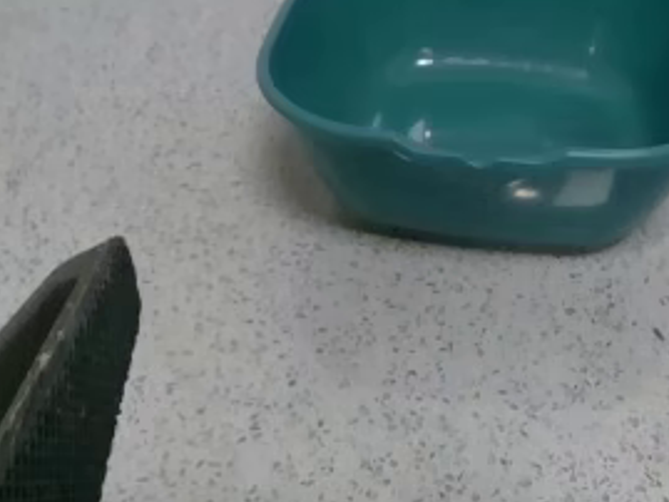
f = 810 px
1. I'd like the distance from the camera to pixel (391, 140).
The depth is 31.6 cm.
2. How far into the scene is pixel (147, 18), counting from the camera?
Close to 55.9 cm.
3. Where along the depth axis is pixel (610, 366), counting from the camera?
31.8 cm.
